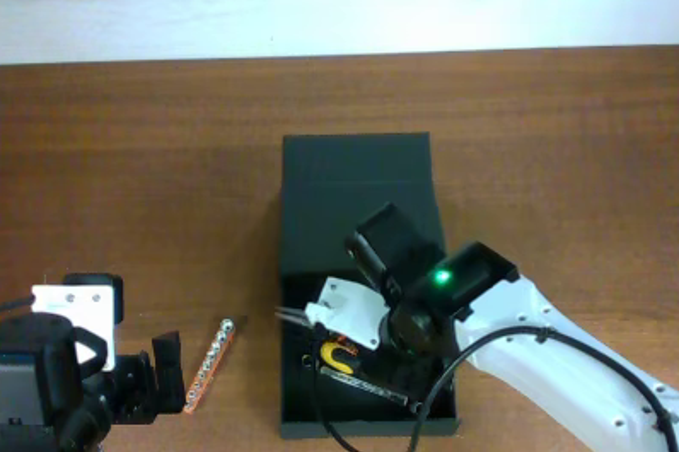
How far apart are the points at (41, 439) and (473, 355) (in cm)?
30.7
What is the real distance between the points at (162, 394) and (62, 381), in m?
0.141
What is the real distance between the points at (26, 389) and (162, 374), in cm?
16.3
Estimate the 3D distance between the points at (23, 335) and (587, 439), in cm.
38.2
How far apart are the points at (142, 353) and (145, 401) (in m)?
0.041
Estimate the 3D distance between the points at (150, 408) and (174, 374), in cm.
3.4
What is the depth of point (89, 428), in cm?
58.1
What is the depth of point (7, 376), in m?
0.503
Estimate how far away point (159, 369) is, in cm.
65.8
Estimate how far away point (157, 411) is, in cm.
67.2
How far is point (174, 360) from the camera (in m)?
0.661
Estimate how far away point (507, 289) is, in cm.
56.0
